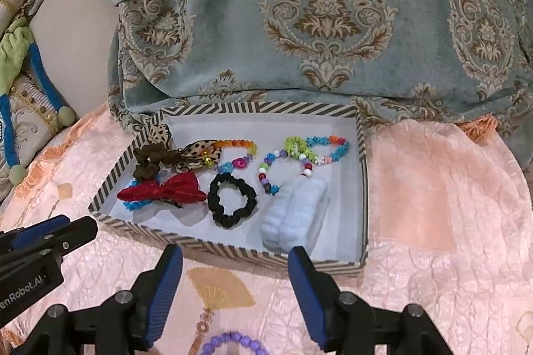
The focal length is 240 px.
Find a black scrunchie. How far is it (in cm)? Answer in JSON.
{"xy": [216, 207], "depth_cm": 26.5}
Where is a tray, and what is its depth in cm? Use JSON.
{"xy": [338, 252], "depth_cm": 21.0}
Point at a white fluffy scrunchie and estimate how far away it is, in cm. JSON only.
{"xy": [293, 218], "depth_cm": 20.7}
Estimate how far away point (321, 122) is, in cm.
32.4
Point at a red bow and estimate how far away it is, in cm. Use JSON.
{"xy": [181, 190], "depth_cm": 28.0}
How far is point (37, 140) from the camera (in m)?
0.599
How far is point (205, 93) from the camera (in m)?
0.410
